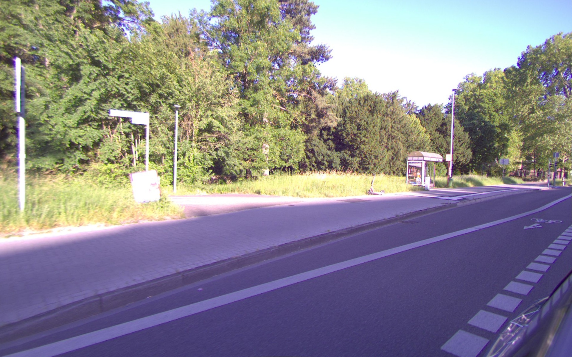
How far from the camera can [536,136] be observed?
52703 millimetres

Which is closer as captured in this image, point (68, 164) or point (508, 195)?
point (68, 164)

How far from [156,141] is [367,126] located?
135 ft

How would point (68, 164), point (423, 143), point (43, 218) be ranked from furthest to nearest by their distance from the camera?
point (423, 143) → point (68, 164) → point (43, 218)

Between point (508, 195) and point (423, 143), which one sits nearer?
point (508, 195)

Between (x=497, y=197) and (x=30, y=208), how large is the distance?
69.0ft

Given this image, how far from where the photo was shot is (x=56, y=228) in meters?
6.31

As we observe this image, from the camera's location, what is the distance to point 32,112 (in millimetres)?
14099

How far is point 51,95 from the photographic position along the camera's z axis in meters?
16.1

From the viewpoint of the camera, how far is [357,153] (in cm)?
5145

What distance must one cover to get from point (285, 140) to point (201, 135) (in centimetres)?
690

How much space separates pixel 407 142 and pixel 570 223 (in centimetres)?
4926

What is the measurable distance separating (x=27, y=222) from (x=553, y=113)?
71025 millimetres

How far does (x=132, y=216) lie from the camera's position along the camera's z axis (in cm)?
747

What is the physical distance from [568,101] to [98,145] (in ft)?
223

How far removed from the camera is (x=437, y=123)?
63.8 m

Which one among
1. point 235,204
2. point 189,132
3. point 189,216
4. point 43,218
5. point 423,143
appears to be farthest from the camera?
point 423,143

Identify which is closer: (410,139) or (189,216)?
(189,216)

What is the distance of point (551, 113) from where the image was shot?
169ft

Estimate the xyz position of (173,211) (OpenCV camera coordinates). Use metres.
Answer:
(-3.07, 0.99, 8.38)

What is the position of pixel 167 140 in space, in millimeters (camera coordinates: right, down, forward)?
(-7220, -2070, 18581)

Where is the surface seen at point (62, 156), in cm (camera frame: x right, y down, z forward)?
(-1091, -89, 1466)

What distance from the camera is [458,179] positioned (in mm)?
28538
